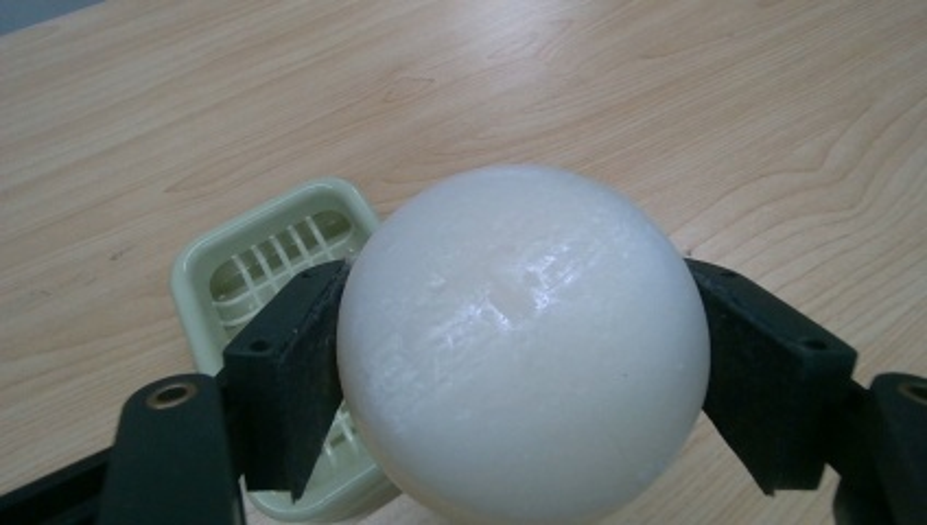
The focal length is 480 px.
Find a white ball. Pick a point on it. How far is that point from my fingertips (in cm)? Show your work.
Where the fingertips would meet: pixel (504, 294), depth ≈ 11.4 cm
White ball: pixel (523, 331), depth ≈ 6.9 cm
Forward = object depth - fingertip depth = 6.9 - 11.4 = -4.5 cm
Right of the fingertips ≈ -0.1 cm
Down from the fingertips ≈ 0.3 cm
Straight-line distance = √(forward² + right² + down²) = √((-4.5)² + (-0.1)² + 0.3²) = 4.5 cm
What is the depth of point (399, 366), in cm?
7.1
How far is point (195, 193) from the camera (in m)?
0.246
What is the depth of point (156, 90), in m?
0.281
